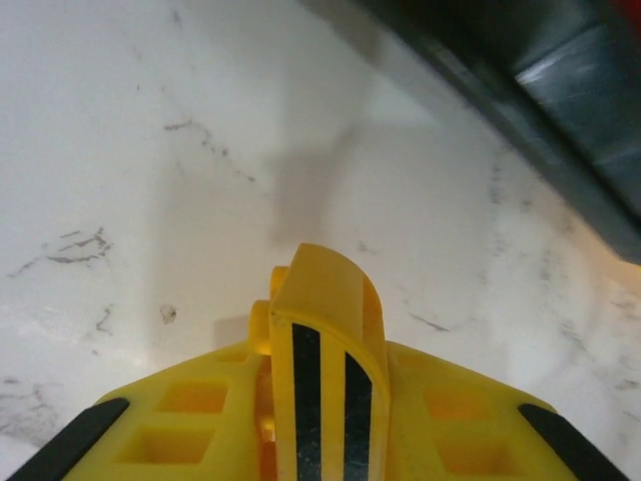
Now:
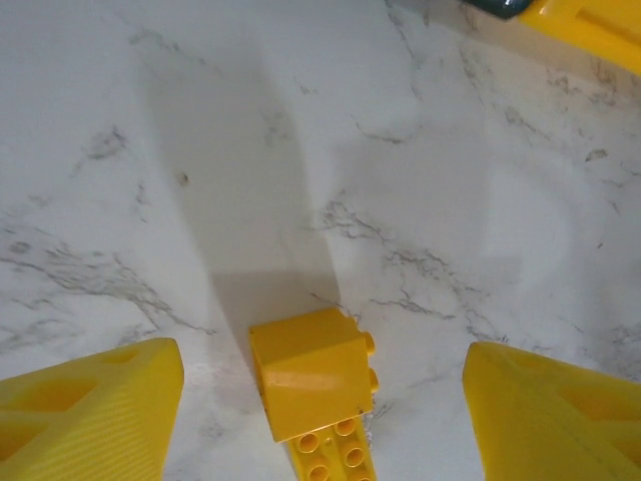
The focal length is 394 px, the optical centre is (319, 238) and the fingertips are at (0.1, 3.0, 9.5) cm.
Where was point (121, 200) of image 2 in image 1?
[74, 323]
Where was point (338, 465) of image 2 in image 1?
out of view
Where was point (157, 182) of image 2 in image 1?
[133, 311]
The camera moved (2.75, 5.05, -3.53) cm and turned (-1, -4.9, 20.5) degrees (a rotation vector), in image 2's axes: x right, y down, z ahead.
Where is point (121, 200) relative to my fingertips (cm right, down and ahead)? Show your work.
In image 1: (74, 323)
Lens distortion: small
Corrected for the turn = (74, 323) rotated by (1, 4.9, -20.5) degrees = (160, 383)
Shift in y = 383 - 200 = 183 px
Pixels from centre = 383 - 238 = 145 px
Depth = (focal length * move down - pixels from centre * move ahead) / shift = (394 * 5.05 - 145 * (-3.53)) / 183 = (1989.7 - (-511.85)) / 183 = 2501.55 / 183 = 13.7 cm
Right of the camera = (x - centre x) * depth / focal length = (121 - 319) * 13.7 / 394 = -6.9 cm
Down from the camera = (y - centre y) * depth / focal length = (200 - 238) * 13.7 / 394 = -1.3 cm
Offset = (right, down, depth) - fingertips = (-6.9, -1.3, 13.7) - (0.1, 3.0, 9.5) = (-7.0, -4.3, 4.2) cm
Would the fingertips close on that exact spot? no
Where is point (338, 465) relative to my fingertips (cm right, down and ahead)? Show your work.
In image 1: out of view, so can't triangulate
Estimated depth: about 15.9 cm
Right of the camera = (x - centre x) * depth / focal length = (338 - 319) * 15.9 / 394 = 0.8 cm
Down from the camera = (y - centre y) * depth / focal length = (465 - 238) * 15.9 / 394 = 9.2 cm
Offset = (right, down, depth) - fingertips = (0.8, 9.2, 15.9) - (0.1, 3.0, 9.5) = (0.7, 6.2, 6.4) cm
Would the fingertips close on that exact spot? no
